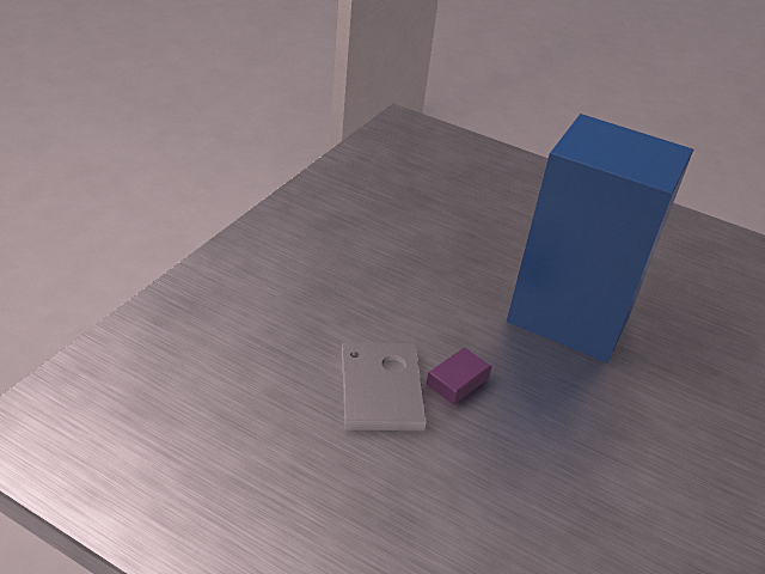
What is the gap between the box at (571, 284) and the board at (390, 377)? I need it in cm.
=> 10 centimetres
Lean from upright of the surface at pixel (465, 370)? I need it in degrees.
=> 90°
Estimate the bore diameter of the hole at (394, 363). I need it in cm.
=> 2 centimetres
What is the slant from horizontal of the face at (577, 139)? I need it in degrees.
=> 0°
